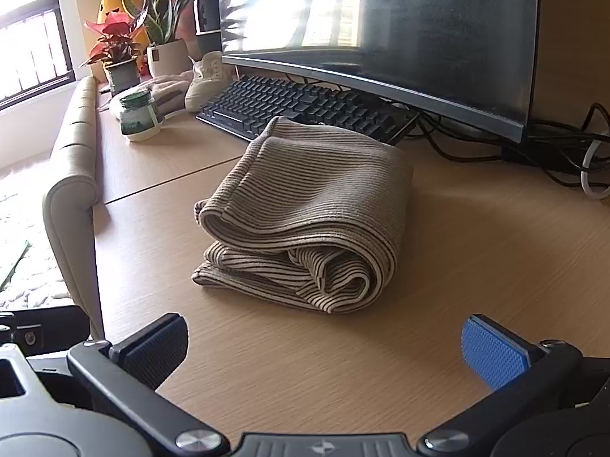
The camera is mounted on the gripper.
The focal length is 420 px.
The real width of the striped cloth is roughly 0.14 m.
The range from the camera to the striped cloth is 0.29 m.
Looking through the camera, the keyboard is about 0.66 m away.
Between the keyboard located at (244, 109) and the striped cloth located at (306, 218), the distance is 0.43 m.
